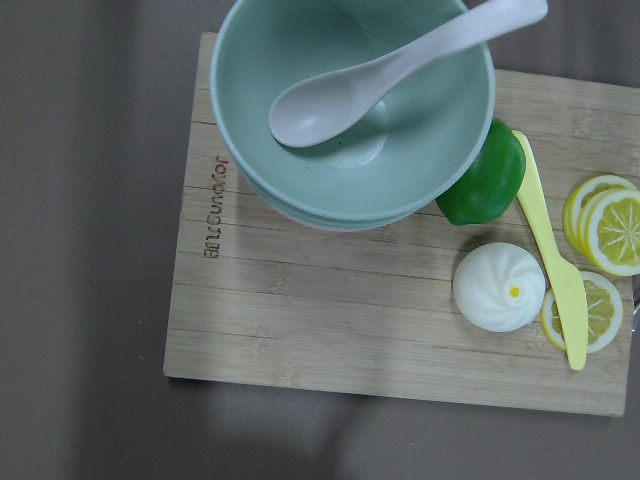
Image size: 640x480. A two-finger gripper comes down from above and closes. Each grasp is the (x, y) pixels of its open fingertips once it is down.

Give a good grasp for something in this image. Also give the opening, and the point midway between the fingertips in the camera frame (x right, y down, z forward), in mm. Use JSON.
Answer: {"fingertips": [[478, 341], [505, 228]], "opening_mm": 81, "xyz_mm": [119, 32, 322]}

